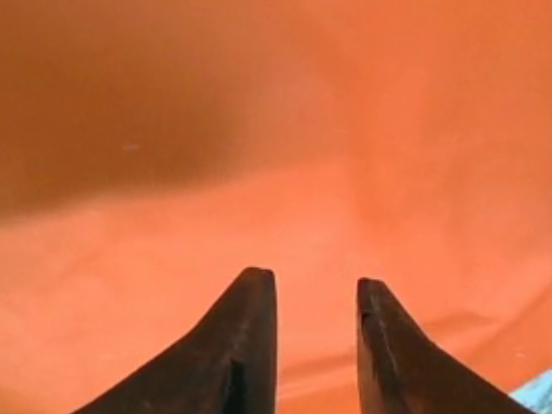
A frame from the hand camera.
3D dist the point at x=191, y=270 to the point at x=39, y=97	2.4 inches
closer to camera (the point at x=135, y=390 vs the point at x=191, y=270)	the point at x=135, y=390
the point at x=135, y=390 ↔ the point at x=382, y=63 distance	5.4 inches
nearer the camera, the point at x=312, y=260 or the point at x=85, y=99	the point at x=85, y=99
